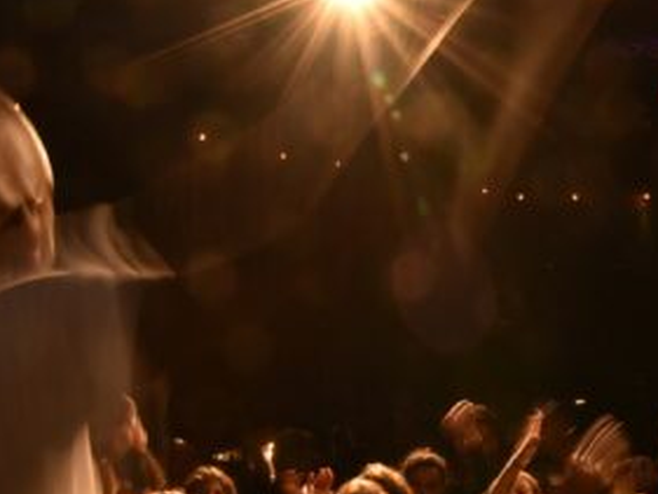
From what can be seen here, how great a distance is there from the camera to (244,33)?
1093cm

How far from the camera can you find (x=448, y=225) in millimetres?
16341

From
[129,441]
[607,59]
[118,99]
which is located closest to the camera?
[129,441]

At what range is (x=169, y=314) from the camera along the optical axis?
3.60ft

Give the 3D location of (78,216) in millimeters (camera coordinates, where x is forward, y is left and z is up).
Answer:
(1232, 212, 25)

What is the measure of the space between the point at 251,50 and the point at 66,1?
1.42 meters

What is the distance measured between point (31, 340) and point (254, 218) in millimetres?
208

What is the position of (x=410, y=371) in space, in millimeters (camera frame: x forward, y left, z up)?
(15337, -894, -1352)

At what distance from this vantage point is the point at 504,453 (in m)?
7.44

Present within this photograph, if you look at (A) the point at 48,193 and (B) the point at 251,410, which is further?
(B) the point at 251,410

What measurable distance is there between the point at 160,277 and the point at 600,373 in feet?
47.9

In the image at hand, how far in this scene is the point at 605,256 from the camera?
16.1m

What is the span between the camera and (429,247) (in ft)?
53.5

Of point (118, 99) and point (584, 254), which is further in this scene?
point (584, 254)

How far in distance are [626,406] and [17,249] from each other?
13407 millimetres

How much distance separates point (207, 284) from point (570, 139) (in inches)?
601

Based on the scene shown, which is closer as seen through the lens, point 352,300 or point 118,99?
point 118,99

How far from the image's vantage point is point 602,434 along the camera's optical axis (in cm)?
488

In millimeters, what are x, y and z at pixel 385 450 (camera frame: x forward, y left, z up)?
(12713, -508, -1840)

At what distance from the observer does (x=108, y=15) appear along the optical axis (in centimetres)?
1091

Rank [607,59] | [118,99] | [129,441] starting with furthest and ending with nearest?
1. [607,59]
2. [118,99]
3. [129,441]

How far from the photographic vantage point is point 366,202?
15.3 meters

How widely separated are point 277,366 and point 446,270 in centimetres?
311
